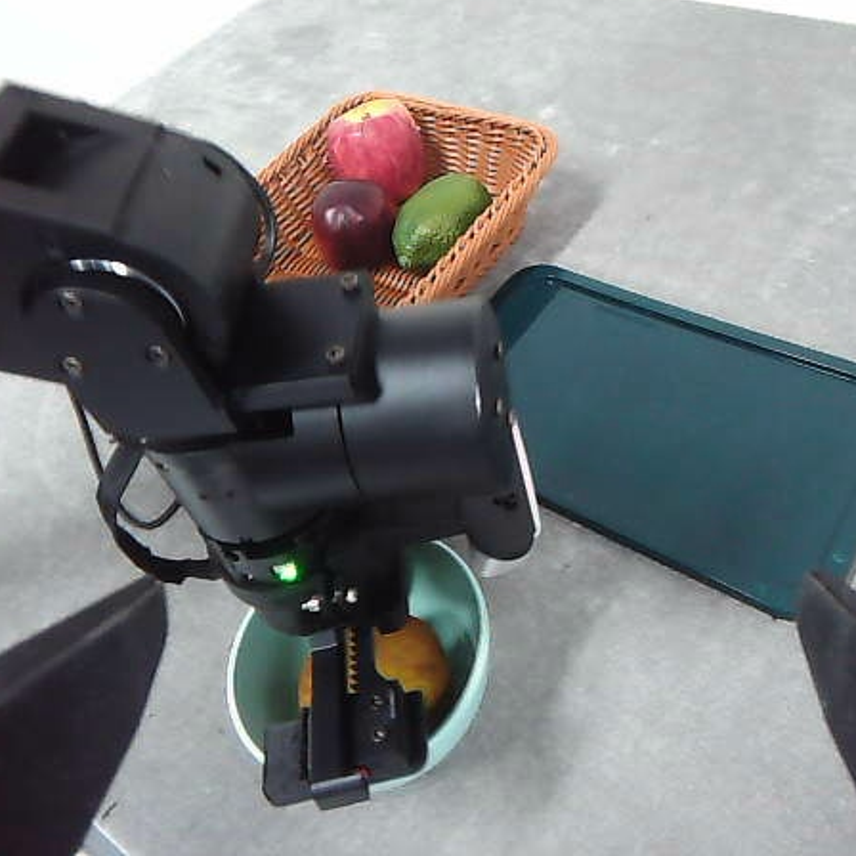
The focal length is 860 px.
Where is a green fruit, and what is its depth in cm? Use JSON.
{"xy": [438, 220], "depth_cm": 55.9}
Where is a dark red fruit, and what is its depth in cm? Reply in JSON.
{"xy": [354, 224], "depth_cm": 57.3}
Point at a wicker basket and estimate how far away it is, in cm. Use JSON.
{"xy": [486, 151], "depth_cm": 62.0}
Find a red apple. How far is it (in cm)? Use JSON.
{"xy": [381, 140], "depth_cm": 60.4}
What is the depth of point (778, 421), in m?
0.480
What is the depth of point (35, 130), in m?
0.209
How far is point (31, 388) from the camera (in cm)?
61.1
